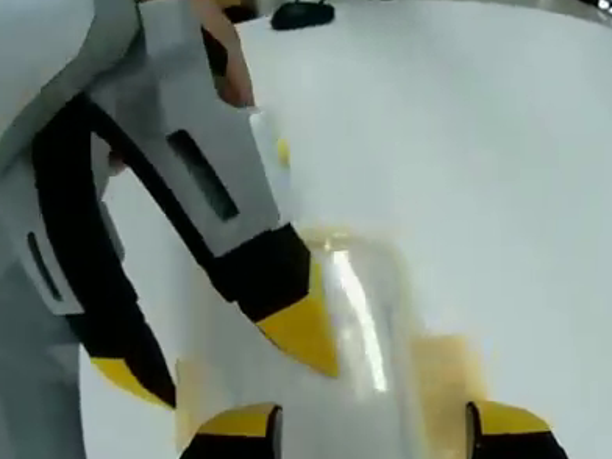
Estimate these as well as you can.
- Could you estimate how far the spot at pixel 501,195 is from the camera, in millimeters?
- Roughly 240 mm.
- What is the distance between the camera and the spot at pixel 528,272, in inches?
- Roughly 8.0 in.
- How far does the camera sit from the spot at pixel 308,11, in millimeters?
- Roughly 431 mm.
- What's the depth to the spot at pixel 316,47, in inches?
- Roughly 15.8 in.
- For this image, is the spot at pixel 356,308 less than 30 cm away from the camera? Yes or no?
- Yes.
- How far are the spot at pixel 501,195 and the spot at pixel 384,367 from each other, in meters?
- Roughly 0.170 m.
